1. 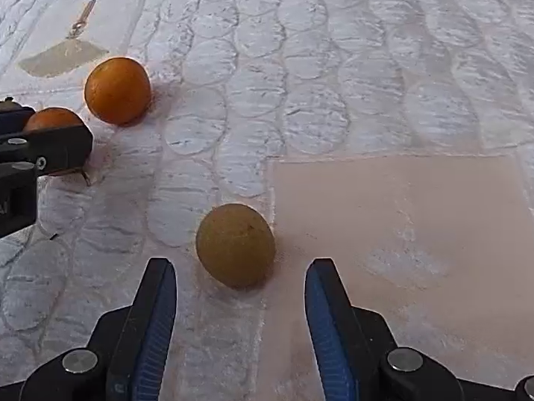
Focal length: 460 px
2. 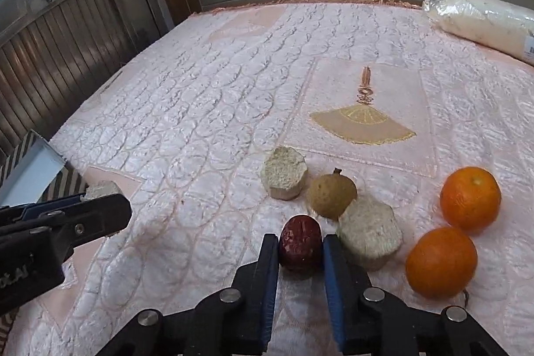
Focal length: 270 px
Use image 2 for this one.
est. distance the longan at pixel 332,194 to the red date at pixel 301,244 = 3.0 centimetres.
